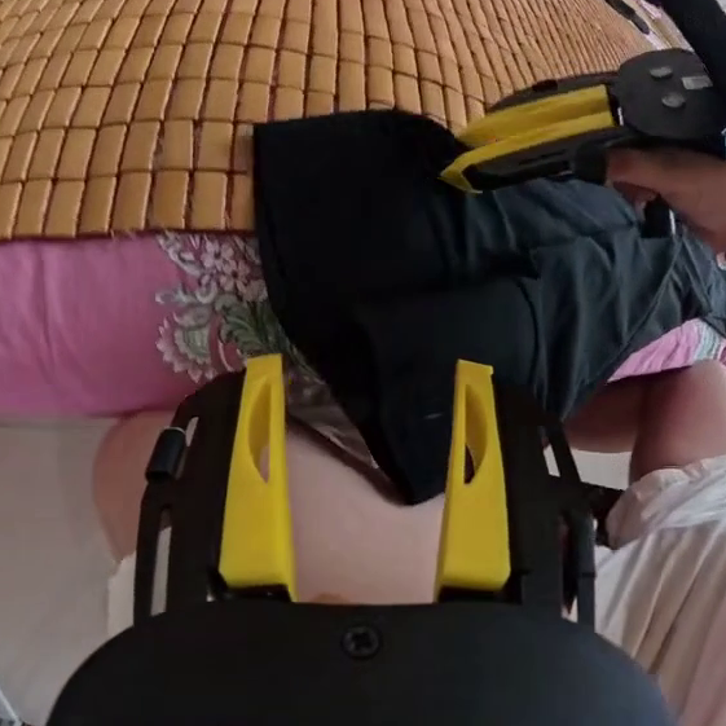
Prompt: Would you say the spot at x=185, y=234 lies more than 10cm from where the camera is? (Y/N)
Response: Y.

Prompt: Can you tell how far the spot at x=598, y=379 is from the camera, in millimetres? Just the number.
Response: 357

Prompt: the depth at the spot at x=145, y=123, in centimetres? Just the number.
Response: 23.2

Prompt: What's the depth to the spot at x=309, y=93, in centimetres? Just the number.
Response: 28.2

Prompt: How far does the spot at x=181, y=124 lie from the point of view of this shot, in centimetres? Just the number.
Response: 24.1

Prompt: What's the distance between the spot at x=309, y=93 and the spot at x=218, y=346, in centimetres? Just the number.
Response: 24.4

